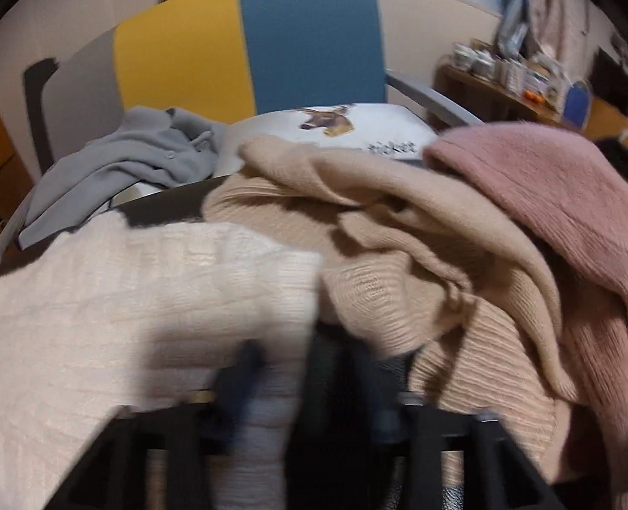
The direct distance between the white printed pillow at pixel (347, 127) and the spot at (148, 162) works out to 16.5 inches.
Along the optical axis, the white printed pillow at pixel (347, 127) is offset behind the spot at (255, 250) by 12.5 inches.
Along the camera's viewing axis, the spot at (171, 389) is 4.3 inches out.
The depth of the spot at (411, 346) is 5.0 inches.
